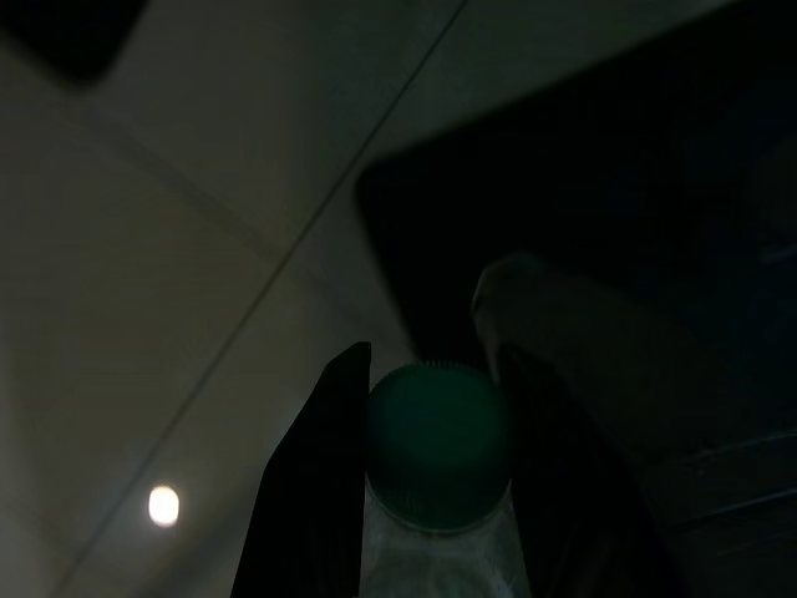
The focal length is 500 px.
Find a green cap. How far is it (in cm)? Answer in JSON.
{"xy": [438, 455], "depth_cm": 8.3}
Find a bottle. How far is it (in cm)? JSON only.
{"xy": [457, 420], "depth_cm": 8.6}
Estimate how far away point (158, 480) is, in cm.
65.5
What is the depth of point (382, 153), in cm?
54.1
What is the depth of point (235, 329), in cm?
60.4
